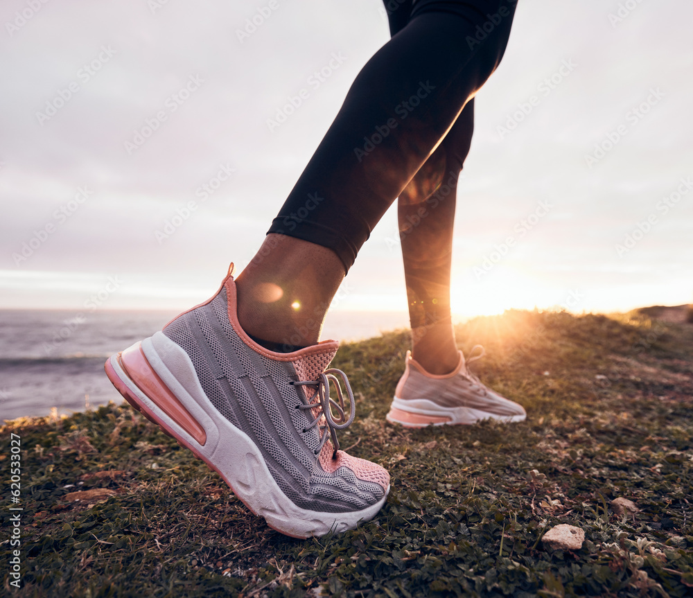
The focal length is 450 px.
The rock at (91,495) and the sneaker at (255,418): which is further from the camera?
1: the rock 2: the sneaker
Answer: 1
How far apart are the sneaker at (255,418) and the mesh shoe upper at (274,407) in real space, point to point?
1: 0.018 metres 2: 0.051 metres 3: 0.031 metres
Answer: 1
Estimate the distance that separates the point at (423,129) and the rock at (91,495).
1: 1.287 metres 2: 0.472 metres 3: 0.779 metres 4: 2.125 metres
Answer: 2
So is the mesh shoe upper at (274,407) further from the camera than 0.66 metres, would you say?
1: No 2: Yes
Answer: 1
what depth is the point at (235,318) at
1: 0.117 metres 2: 0.394 metres 3: 0.723 metres 4: 0.214 metres
Answer: 2
Would you say the point at (423,129) sits under 0.2 metres away from the camera?
1: Yes 2: No
Answer: 2
is the point at (391,179) closer than 0.1 metres to the camera
1: Yes 2: No
Answer: 2
